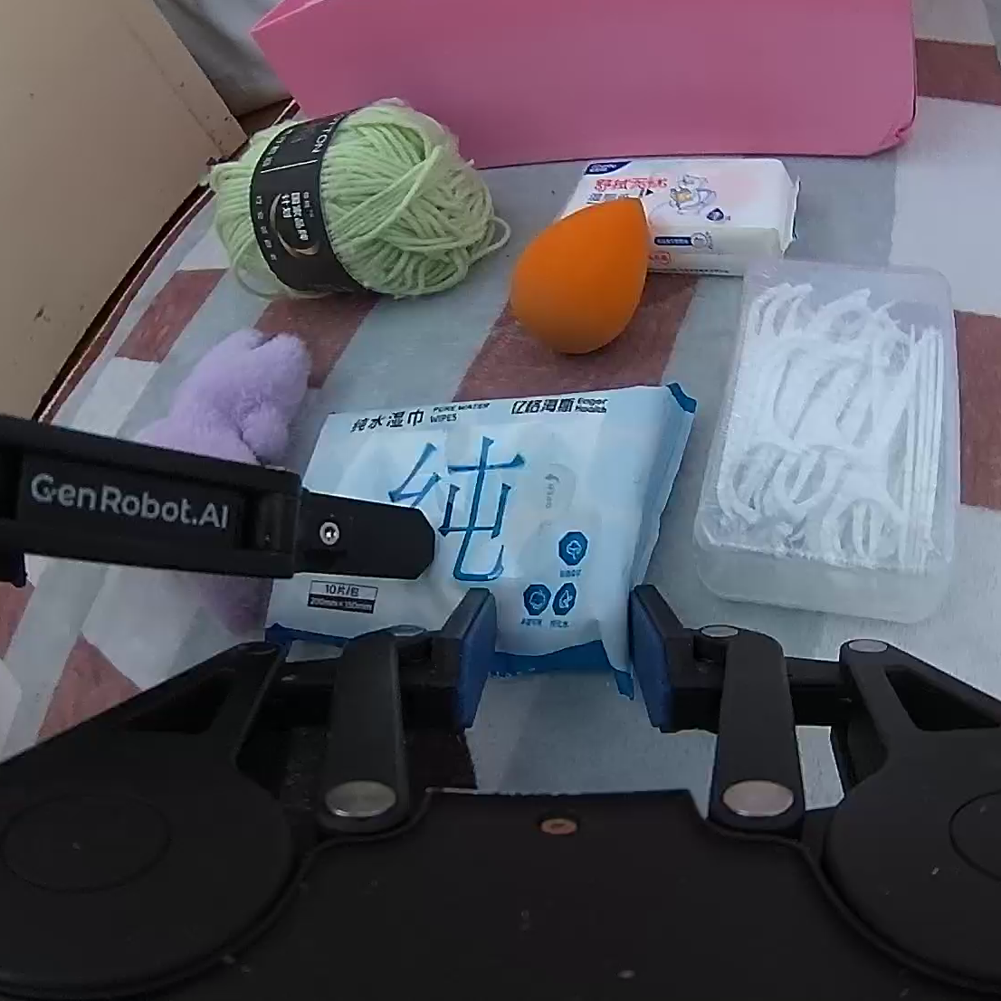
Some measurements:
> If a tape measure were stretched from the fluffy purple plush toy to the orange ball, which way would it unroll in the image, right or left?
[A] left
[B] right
B
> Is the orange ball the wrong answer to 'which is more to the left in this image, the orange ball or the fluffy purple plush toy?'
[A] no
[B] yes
B
